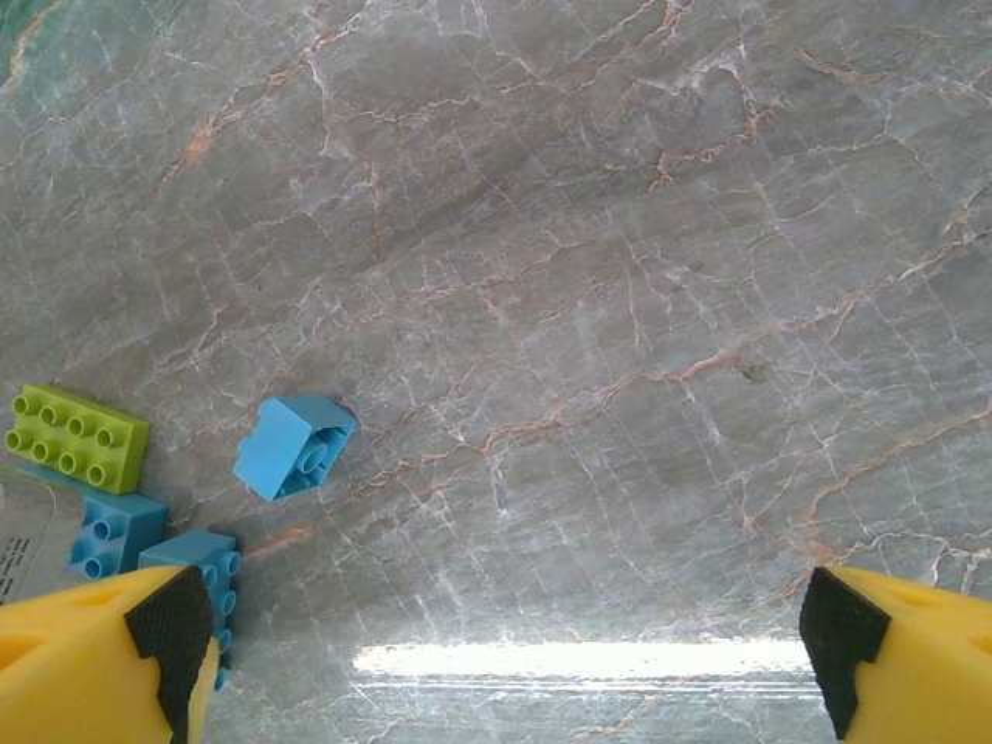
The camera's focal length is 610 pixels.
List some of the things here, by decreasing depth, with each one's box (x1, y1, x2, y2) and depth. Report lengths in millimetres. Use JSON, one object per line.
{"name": "green toy brick", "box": [5, 384, 149, 494], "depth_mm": 251}
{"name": "blue toy brick", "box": [68, 488, 167, 580], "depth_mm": 239}
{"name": "blue toy brick", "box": [138, 530, 242, 653], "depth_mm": 237}
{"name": "blue toy brick", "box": [234, 395, 358, 501], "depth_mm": 207}

